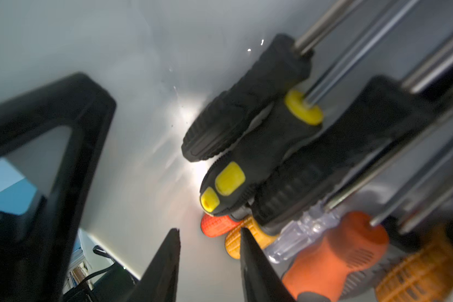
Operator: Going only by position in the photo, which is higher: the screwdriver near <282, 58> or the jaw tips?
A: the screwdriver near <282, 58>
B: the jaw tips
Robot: A
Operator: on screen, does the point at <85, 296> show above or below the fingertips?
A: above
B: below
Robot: B
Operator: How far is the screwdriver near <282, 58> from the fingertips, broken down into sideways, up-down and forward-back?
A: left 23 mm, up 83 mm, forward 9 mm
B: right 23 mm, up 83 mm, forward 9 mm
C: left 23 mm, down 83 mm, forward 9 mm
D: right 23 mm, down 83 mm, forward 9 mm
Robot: B
